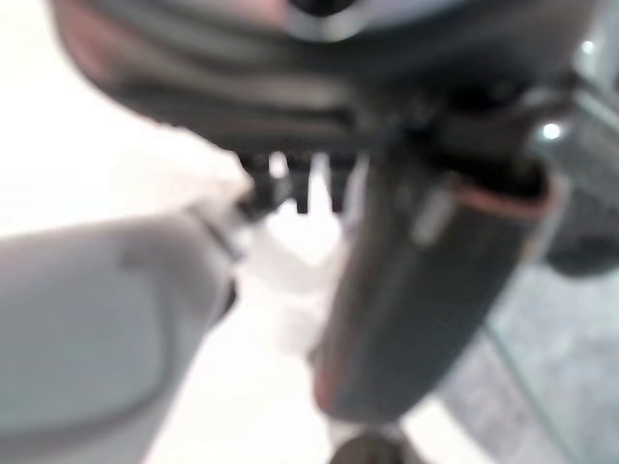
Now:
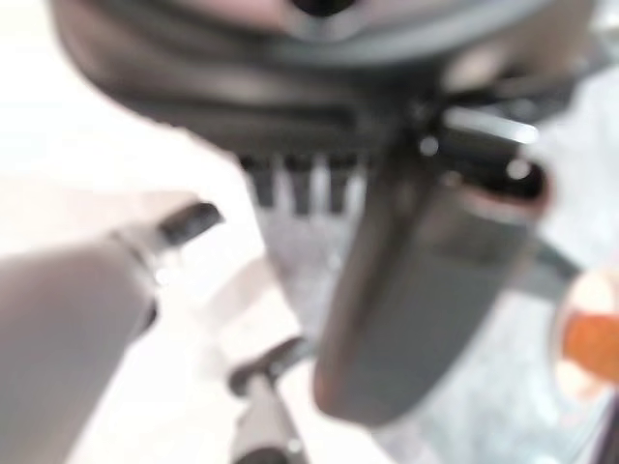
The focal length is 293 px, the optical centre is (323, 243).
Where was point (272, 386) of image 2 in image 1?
hidden
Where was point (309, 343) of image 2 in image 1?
hidden
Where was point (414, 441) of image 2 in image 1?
[508, 433]
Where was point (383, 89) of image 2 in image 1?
on the gripper
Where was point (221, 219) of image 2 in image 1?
hidden
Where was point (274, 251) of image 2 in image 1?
[348, 225]
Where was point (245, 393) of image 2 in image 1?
hidden
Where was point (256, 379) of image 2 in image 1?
hidden
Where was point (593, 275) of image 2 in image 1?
out of view
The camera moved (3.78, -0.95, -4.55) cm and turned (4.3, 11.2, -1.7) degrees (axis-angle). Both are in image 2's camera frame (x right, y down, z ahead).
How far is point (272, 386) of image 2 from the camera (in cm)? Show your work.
Match in image 1: hidden, so can't triangulate
Depth ≈ 51.5 cm
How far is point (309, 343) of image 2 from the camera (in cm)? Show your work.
Match in image 1: hidden, so can't triangulate
Depth ≈ 58.4 cm
